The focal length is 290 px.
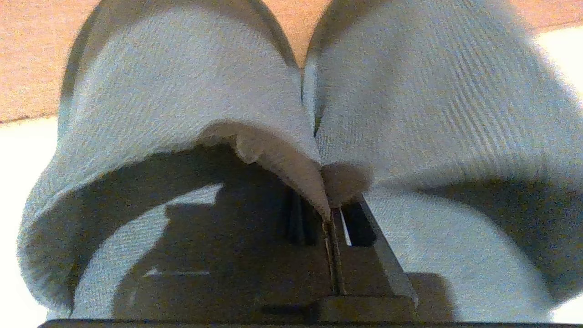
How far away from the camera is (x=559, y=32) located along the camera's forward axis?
0.23 meters
